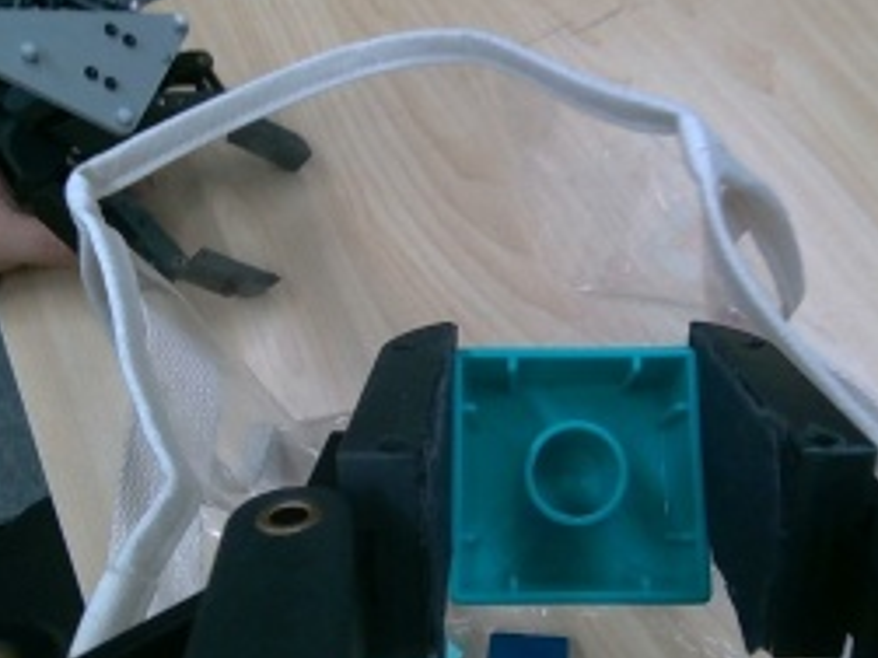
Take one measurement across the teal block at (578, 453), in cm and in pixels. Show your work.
Actual size ~ 3.0 cm
Edge pixels: (578, 348), (578, 603)
Size in pixels = 603 - 348 = 255 px
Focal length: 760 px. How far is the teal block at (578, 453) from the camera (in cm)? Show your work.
Distance from the camera = focal length * actual size / size in pixels = 760 * 3.0 / 255 = 8.9 cm
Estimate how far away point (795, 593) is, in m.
0.074
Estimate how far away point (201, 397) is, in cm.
22.4
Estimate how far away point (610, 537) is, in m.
0.091
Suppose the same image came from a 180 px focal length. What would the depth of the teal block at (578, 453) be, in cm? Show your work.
Distance from the camera = focal length * actual size / size in pixels = 180 * 3.0 / 255 = 2.1 cm
